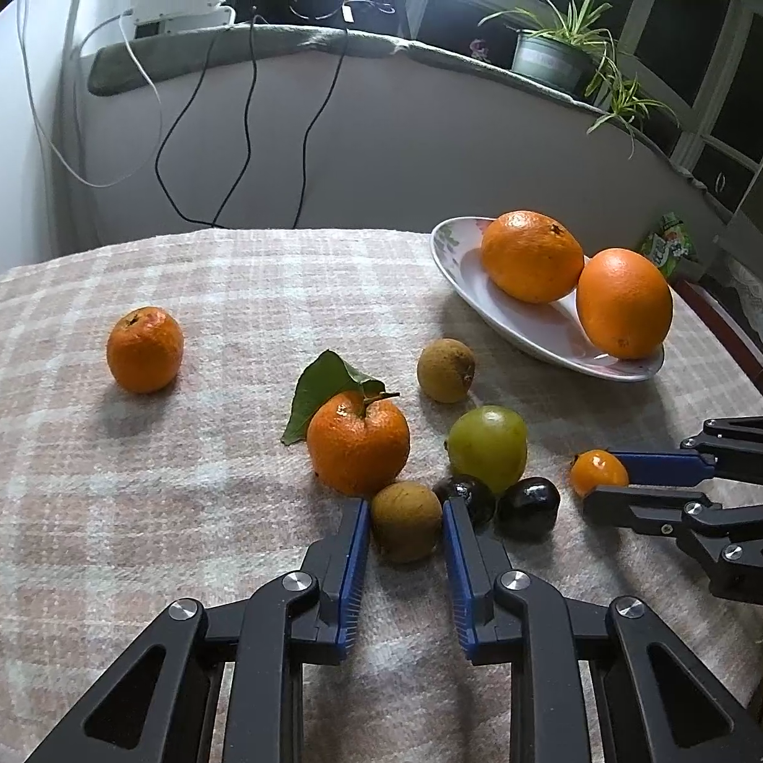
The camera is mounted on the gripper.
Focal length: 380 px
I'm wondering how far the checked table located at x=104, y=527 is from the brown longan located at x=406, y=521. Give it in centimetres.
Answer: around 11.4 cm
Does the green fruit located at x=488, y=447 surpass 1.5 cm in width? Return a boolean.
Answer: true
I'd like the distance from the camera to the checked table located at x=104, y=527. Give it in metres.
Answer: around 0.104 m
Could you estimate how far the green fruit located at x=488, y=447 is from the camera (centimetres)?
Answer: around 14.1 cm
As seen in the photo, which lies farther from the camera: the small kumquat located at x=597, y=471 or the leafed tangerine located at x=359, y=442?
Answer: the small kumquat
